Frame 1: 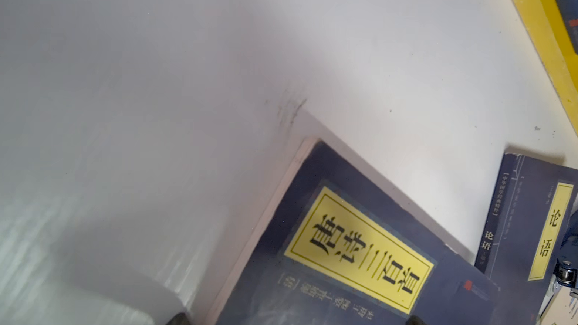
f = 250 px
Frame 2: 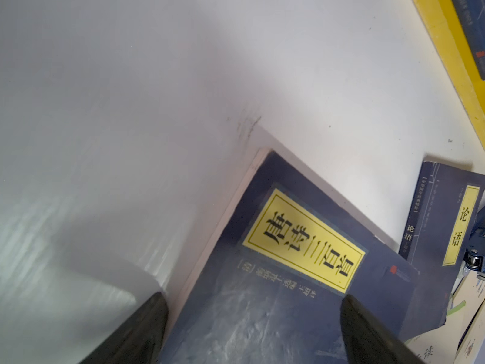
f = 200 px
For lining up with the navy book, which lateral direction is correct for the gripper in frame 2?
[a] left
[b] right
b
